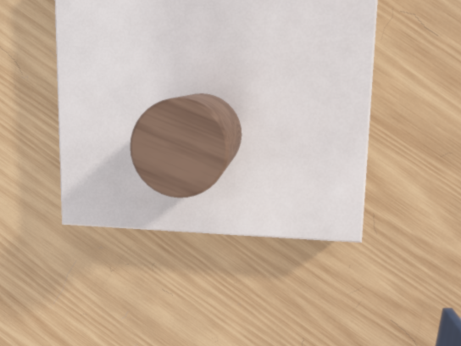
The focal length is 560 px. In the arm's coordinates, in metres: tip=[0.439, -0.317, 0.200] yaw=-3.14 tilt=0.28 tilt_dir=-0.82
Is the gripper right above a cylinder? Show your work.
Cylinder: pixel (185, 143)
Spot straight below the gripper: (245, 186)
Offset right in the image ≈ -0.014 m
Offset up in the image ≈ 0.022 m
Image right, in the arm's axes = (cos(yaw), sin(yaw)) = (cos(-3.14), sin(-3.14)) = (-1.000, -0.002)
Image up, in the arm's axes = (-sin(yaw), cos(yaw)) = (0.002, -1.000)
Move = offset right * image right + offset up * image up = -0.014 * (-1.000, -0.002) + 0.022 * (0.002, -1.000) = (0.014, -0.022) m
Goal = tip + move = (0.439, -0.317) + (0.014, -0.022) = (0.453, -0.339) m
Length of the move = sqrt(0.014^2 + (-0.022)^2) = 0.026 m
Lined up (within 0.02 m)? 0.026 >= 0.02, so no
